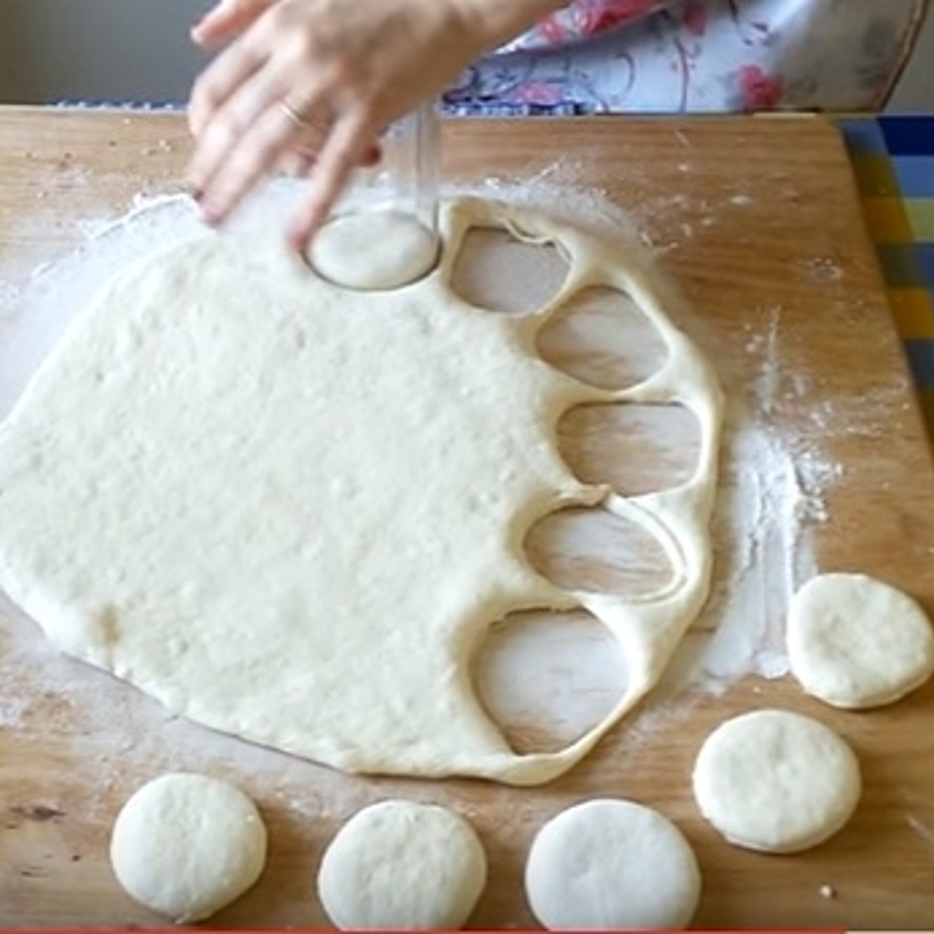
[request] At what distance from the camera does the raw dough at x=327, y=496 appear? A rough figure will do. Tell me briefly.
[reply] That's 4 feet.
[request] What distance is the spot at pixel x=173, y=157 from the camera at? A rough figure will do. Tell me briefly.
[reply] That's 5 feet.
[request] How much distance separates the camera from the dough ball at x=776, y=781? A rough figure will do. Tell me briefly.
[reply] 4 feet, roughly.
[request] Judging from the image, how far is the spot at pixel x=270, y=566 from the spot at pixel x=173, y=157? A rough figure will do. Tell me briefly.
[reply] ~1 foot
